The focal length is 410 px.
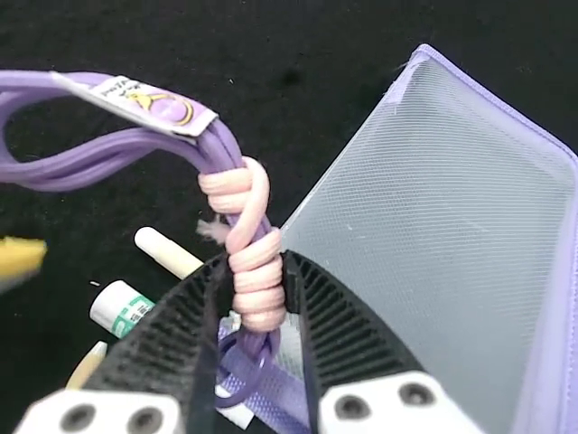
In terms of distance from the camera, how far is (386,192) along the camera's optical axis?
265mm

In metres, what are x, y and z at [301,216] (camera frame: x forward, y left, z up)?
(0.248, -0.003, 0.000)

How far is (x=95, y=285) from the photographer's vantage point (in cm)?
20.3

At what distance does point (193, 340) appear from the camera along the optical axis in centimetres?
9.0

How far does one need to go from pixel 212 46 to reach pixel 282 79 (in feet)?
0.17

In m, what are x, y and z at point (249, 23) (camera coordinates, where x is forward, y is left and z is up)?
(0.280, 0.032, 0.132)

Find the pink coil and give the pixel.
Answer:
(245, 217)

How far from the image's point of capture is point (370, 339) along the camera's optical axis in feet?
0.30

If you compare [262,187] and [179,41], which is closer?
[262,187]

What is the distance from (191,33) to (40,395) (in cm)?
22.3

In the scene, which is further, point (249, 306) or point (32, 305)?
point (32, 305)

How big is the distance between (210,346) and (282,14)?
25.8 centimetres

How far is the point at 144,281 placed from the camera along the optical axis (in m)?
0.20

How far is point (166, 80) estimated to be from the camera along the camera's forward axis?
0.25 metres

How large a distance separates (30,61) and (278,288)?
22.6cm

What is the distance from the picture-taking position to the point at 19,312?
19.5cm

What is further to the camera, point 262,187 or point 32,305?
point 32,305

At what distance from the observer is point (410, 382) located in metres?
0.08
